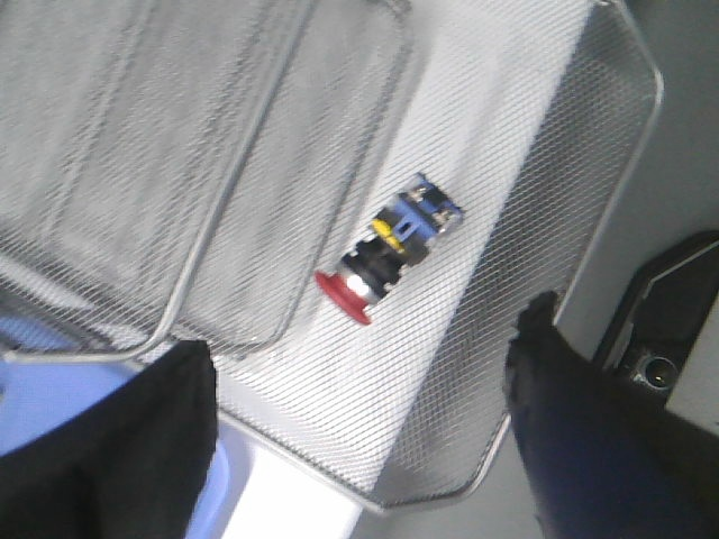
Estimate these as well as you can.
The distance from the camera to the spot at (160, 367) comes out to 96 mm.
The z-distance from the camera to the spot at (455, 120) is 379 mm.
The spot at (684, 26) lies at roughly 1071 mm from the camera.
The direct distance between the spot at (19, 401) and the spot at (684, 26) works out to 1225 mm.
